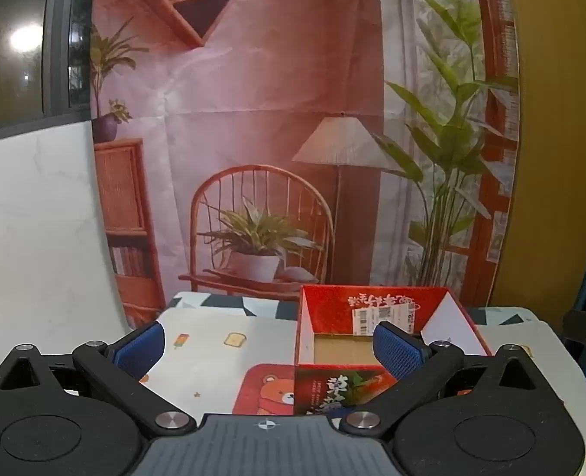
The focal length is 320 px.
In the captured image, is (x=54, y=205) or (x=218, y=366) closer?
(x=218, y=366)

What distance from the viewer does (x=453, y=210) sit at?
0.76 m

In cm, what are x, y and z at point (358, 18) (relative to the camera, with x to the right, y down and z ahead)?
(16.3, -50.7, 61.7)

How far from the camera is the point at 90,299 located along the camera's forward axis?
42.73 inches

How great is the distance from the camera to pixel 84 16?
850 mm

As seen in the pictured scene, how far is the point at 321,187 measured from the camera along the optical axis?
793 mm

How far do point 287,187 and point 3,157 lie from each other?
0.93 metres

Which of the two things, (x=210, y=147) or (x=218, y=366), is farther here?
(x=210, y=147)

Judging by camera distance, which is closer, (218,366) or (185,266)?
(218,366)

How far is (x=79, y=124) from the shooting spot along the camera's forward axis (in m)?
0.90

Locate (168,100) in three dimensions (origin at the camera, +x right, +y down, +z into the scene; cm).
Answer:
(-31.8, -36.1, 74.9)

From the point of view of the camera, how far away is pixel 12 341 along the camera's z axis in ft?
2.67

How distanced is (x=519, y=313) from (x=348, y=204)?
55.6 centimetres

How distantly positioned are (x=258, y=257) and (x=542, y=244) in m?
0.80

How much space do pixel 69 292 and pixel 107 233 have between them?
34.1cm

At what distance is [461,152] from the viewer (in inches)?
27.57

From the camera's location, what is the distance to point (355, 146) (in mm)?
742

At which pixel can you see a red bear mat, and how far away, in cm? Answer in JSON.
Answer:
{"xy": [267, 393], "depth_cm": 50.9}
